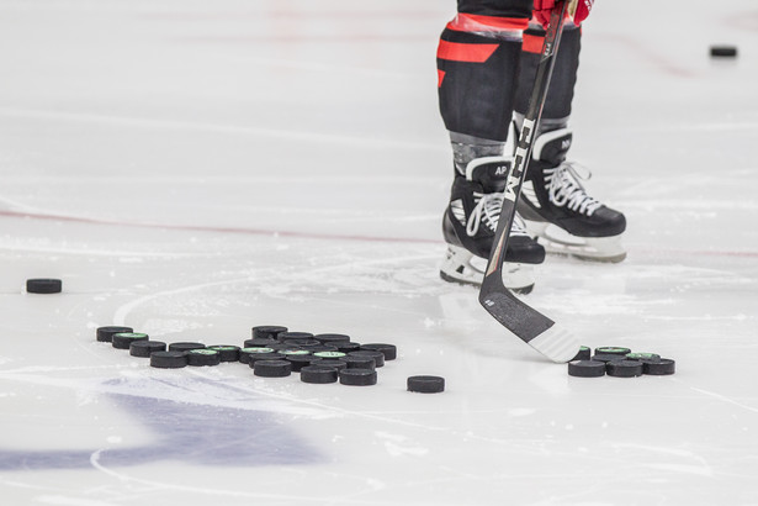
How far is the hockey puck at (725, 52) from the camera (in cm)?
1473.4
